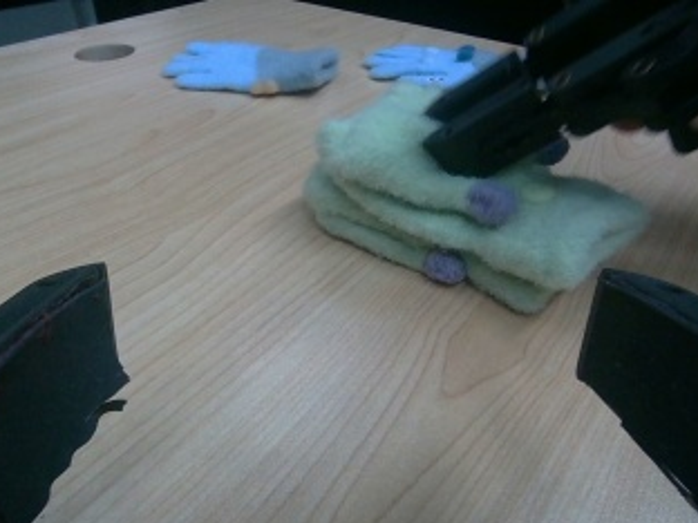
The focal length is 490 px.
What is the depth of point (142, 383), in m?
0.15
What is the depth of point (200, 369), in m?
0.16
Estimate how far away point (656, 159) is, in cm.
26.8
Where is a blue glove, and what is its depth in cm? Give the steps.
Pixel: (247, 68)
Endpoints: (171, 62), (334, 75)
Apparent size = √((334 - 171)² + (75 - 62)²) = 164 px
Physical size ≈ 12.6 cm
Depth = focal length × physical size / apparent size = 490 × 12.6 / 164 = 37.6 cm
